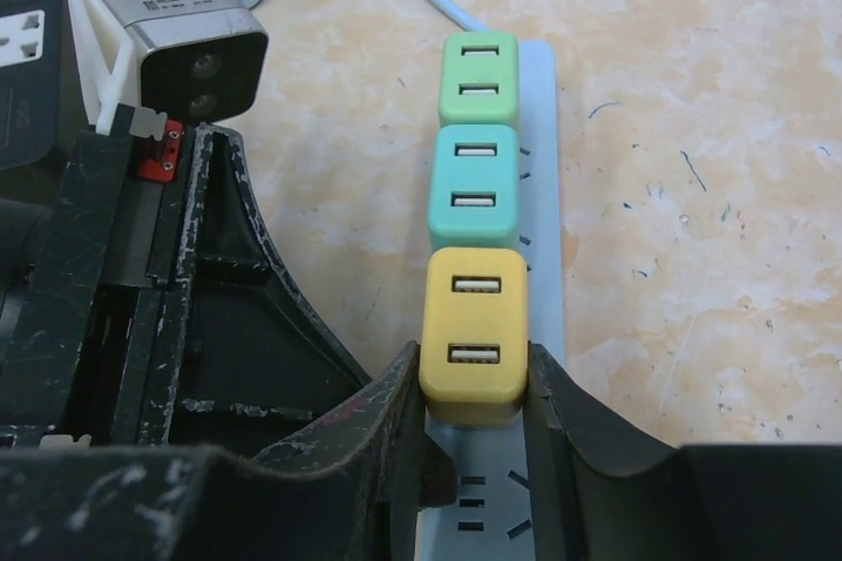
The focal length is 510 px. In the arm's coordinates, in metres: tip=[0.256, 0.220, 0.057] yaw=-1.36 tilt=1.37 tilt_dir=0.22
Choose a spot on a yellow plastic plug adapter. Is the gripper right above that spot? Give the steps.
Yellow plastic plug adapter: pixel (474, 332)
Where the gripper would land: (480, 352)
Gap right in the image ~ 0.000 m
Gap up in the image ~ -0.004 m
Image right, in the arm's axes = (cos(yaw), sin(yaw)) = (cos(-1.36), sin(-1.36)) = (0.209, -0.978)
Image up, in the arm's axes = (-sin(yaw), cos(yaw)) = (0.978, 0.209)
Move = gap right * image right + gap up * image up = 0.000 * (0.209, -0.978) + (-0.004) * (0.978, 0.209) = (-0.004, -0.001) m
Target = tip + move = (0.256, 0.220) + (-0.004, -0.001) = (0.252, 0.219) m
Length of the move = sqrt((-0.004)**2 + (-0.001)**2) = 0.004 m
Lined up (within 0.02 m)? 0.004 < 0.02, so yes
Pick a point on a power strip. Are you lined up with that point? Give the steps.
Power strip: pixel (477, 531)
Where the gripper would land: (480, 352)
Gap right in the image ~ -0.002 m
Gap up in the image ~ -0.046 m
Image right, in the arm's axes = (cos(yaw), sin(yaw)) = (cos(-1.36), sin(-1.36)) = (0.209, -0.978)
Image up, in the arm's axes = (-sin(yaw), cos(yaw)) = (0.978, 0.209)
Move = gap right * image right + gap up * image up = -0.002 * (0.209, -0.978) + (-0.046) * (0.978, 0.209) = (-0.045, -0.008) m
Target = tip + move = (0.256, 0.220) + (-0.045, -0.008) = (0.211, 0.212) m
Length of the move = sqrt((-0.045)**2 + (-0.008)**2) = 0.046 m
Lined up (within 0.02 m)? 0.046 >= 0.02, so no
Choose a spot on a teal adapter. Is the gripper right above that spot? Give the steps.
Teal adapter: pixel (474, 205)
Where the gripper would land: (480, 352)
Gap right in the image ~ -0.001 m
Gap up in the image ~ 0.034 m
Image right, in the arm's axes = (cos(yaw), sin(yaw)) = (cos(-1.36), sin(-1.36)) = (0.209, -0.978)
Image up, in the arm's axes = (-sin(yaw), cos(yaw)) = (0.978, 0.209)
Move = gap right * image right + gap up * image up = -0.001 * (0.209, -0.978) + 0.034 * (0.978, 0.209) = (0.033, 0.008) m
Target = tip + move = (0.256, 0.220) + (0.033, 0.008) = (0.289, 0.228) m
Length of the move = sqrt(0.033**2 + 0.008**2) = 0.034 m
Lined up (within 0.02 m)? 0.034 >= 0.02, so no
